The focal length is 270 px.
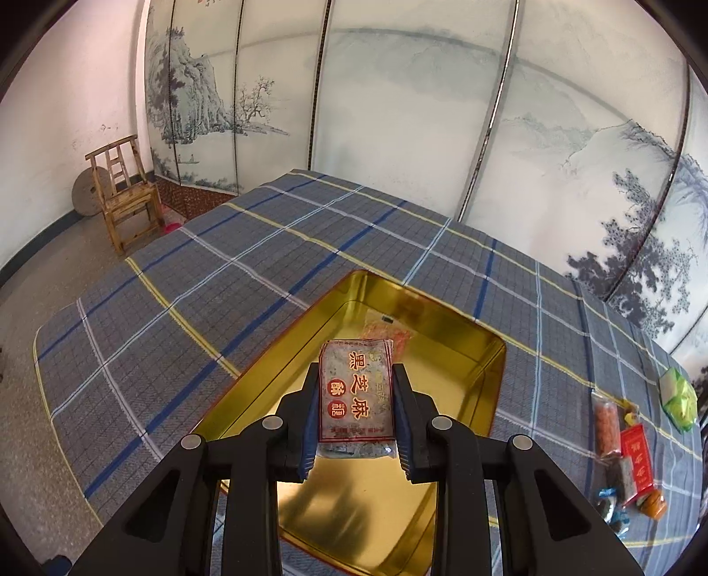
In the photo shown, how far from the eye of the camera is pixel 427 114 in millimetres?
547

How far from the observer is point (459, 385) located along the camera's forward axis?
255mm

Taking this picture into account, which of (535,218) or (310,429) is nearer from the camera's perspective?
(310,429)

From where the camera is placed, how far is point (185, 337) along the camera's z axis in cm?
24.5

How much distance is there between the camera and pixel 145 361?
21.4 centimetres

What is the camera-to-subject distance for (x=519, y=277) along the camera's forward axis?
0.421 m

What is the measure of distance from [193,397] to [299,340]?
0.115 meters

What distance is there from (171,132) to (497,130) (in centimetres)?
156.2

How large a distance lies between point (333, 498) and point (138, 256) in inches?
16.44

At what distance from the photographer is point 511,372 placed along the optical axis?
27.2cm

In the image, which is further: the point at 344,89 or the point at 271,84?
the point at 271,84

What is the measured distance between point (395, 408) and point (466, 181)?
66.9 centimetres

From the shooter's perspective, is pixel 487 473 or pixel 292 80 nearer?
pixel 487 473

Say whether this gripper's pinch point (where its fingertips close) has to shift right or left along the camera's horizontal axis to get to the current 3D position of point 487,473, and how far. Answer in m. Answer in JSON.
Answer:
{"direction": "right", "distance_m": 0.037}

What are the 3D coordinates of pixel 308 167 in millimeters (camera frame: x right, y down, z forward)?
(-155, -435, 811)

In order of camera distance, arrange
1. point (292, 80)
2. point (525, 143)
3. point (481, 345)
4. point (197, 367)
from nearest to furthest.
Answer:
point (197, 367), point (481, 345), point (525, 143), point (292, 80)

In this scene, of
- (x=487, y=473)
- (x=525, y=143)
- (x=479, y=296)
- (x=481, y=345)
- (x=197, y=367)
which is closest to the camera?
(x=487, y=473)

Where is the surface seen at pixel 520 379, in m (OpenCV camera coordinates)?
(0.192, 0.092, 0.267)

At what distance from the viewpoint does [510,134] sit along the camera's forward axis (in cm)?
47.2

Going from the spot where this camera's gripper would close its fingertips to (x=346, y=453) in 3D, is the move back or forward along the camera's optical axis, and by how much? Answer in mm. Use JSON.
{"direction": "back", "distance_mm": 34}

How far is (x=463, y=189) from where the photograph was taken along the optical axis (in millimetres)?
620

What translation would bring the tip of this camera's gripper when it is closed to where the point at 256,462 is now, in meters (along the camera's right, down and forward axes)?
(-0.027, 0.005, -0.071)

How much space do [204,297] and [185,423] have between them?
154 mm

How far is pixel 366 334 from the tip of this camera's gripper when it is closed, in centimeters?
13.5

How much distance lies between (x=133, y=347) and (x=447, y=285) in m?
0.405

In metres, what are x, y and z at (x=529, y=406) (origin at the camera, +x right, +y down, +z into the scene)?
(0.193, 0.118, 0.240)

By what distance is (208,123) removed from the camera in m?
0.944
